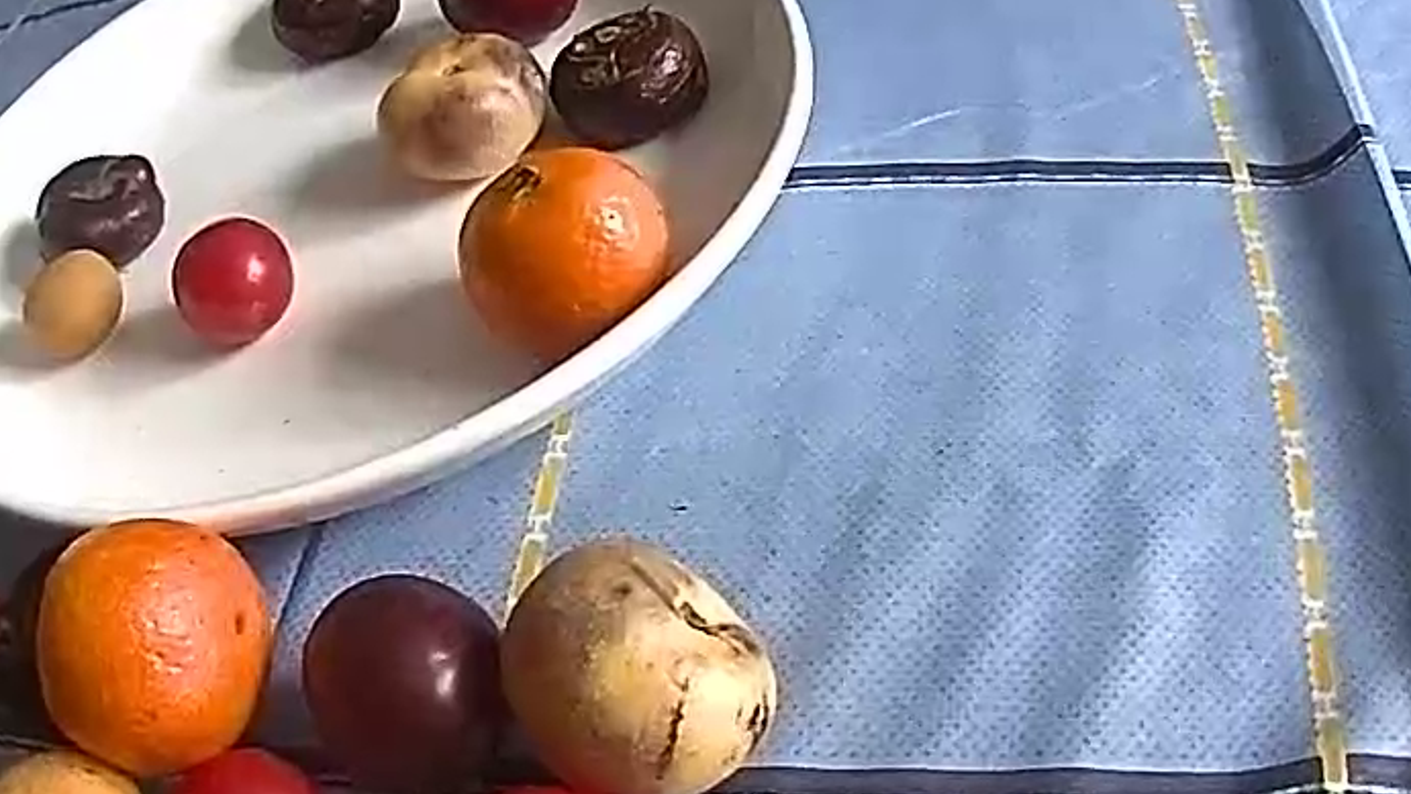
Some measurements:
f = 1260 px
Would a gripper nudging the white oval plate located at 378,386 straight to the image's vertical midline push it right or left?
right
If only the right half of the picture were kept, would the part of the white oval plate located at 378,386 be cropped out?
yes
